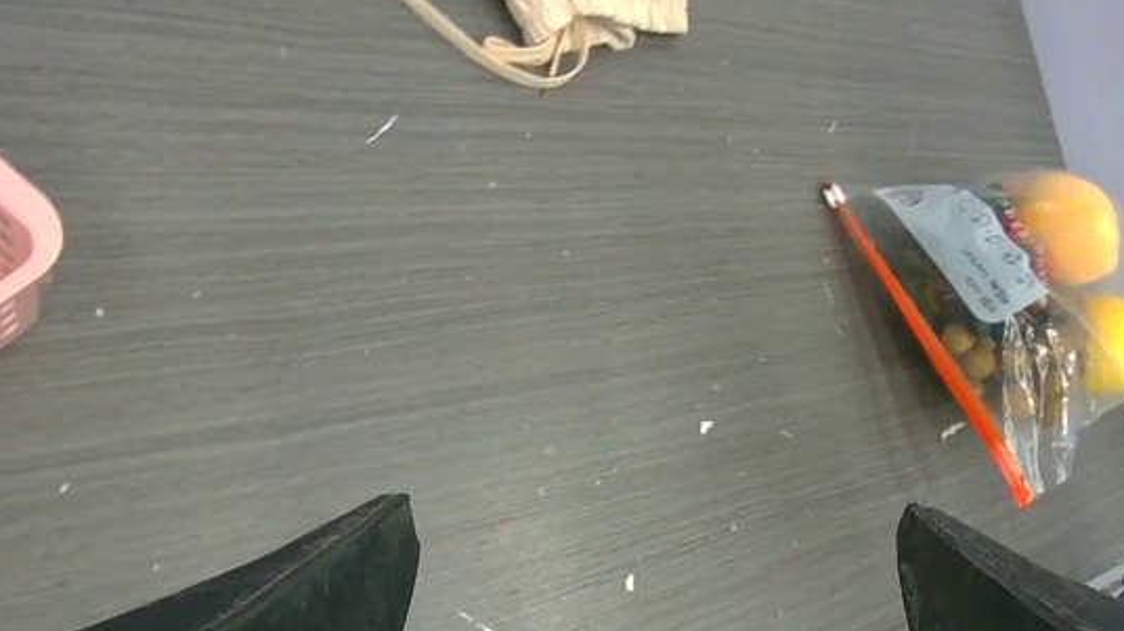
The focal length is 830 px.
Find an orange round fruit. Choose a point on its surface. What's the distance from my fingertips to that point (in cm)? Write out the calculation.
Where the fingertips would meet: pixel (654, 513), depth ≈ 14.9 cm
Orange round fruit: pixel (1066, 212), depth ≈ 57.1 cm
Forward = object depth - fingertip depth = 57.1 - 14.9 = 42.2 cm
Right of the fingertips ≈ 28.1 cm
Down from the fingertips ≈ -16.2 cm
Total distance = √(forward² + right² + down²) = √(42.2² + 28.1² + (-16.2)²) = 53.2 cm
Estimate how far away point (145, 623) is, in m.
0.09
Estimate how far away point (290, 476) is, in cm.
36.5
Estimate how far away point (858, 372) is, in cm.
58.2
